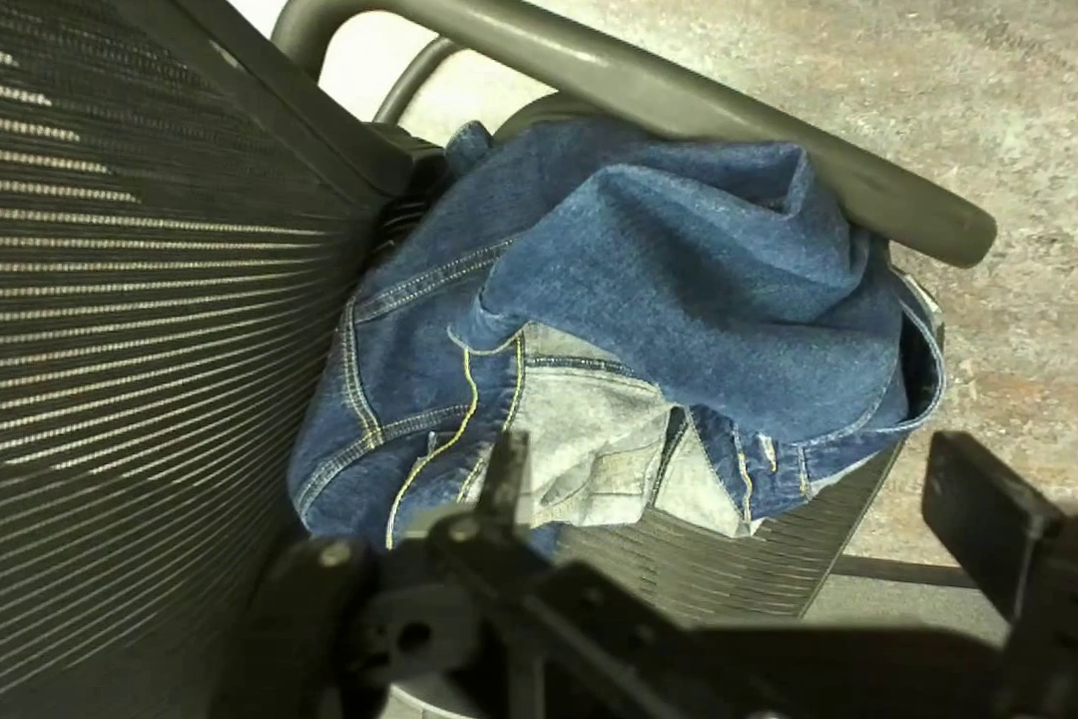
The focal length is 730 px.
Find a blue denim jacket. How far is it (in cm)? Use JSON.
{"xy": [635, 303], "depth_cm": 30.5}
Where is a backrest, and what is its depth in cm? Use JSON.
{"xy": [161, 208], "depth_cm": 30.1}
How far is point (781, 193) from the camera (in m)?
0.309
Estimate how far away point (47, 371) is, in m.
0.299
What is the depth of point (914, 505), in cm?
110.2
